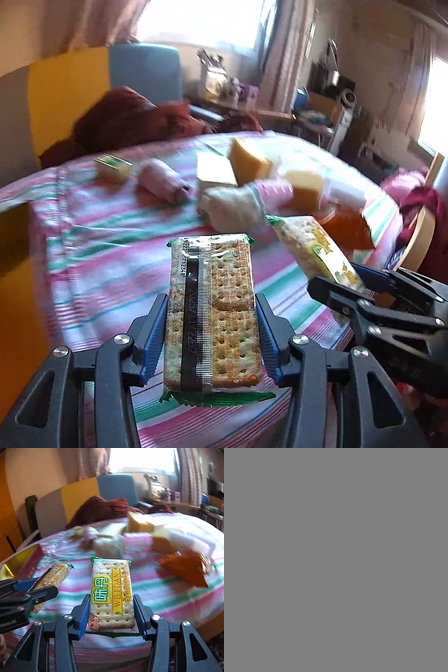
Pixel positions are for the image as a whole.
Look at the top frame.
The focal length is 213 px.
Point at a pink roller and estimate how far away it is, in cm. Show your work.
Location: (163, 180)
Edges: (154, 196), (172, 168)
Size in the image = √((172 - 154)² + (196 - 168)²) = 33 px
Actual size ≈ 4.9 cm
Depth = focal length × actual size / size in the image = 213 × 4.9 / 33 = 31.6 cm
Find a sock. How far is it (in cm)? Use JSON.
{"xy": [235, 208], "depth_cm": 25.2}
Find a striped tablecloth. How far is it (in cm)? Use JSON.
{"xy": [103, 263], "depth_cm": 20.9}
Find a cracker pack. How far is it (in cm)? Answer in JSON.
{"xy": [212, 312], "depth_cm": 10.6}
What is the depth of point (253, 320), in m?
0.102
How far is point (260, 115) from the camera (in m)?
0.950
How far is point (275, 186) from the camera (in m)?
0.284
